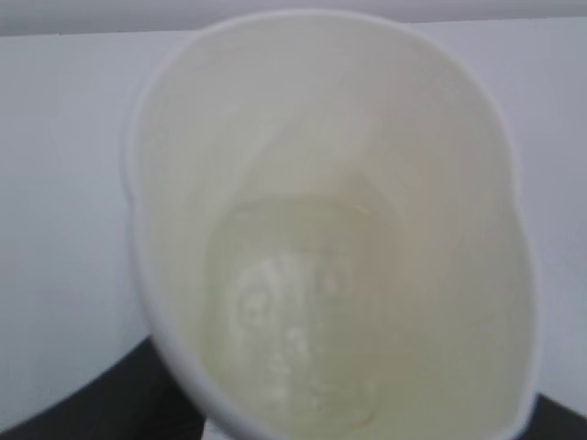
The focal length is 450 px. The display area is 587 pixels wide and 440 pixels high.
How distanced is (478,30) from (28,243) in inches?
16.16

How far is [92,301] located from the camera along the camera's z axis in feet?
0.688

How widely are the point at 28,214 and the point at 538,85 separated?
38.3cm

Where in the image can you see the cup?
(329, 229)

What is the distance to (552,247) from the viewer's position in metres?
0.264

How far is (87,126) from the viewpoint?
288 millimetres

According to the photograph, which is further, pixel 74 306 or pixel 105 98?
pixel 105 98

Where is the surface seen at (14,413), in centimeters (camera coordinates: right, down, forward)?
(-10.8, 8.1, 17.5)

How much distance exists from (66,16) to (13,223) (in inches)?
7.76

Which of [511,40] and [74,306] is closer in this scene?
[74,306]

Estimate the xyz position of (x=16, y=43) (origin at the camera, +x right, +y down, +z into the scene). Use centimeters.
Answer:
(-20.8, -12.1, 34.1)

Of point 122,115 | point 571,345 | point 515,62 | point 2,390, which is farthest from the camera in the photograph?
point 515,62

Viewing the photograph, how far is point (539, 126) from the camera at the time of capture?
0.339 metres

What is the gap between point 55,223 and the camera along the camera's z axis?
9.30 inches

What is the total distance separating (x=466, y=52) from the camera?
40.0cm

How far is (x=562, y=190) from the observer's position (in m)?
0.296

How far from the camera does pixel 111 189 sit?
0.840 feet
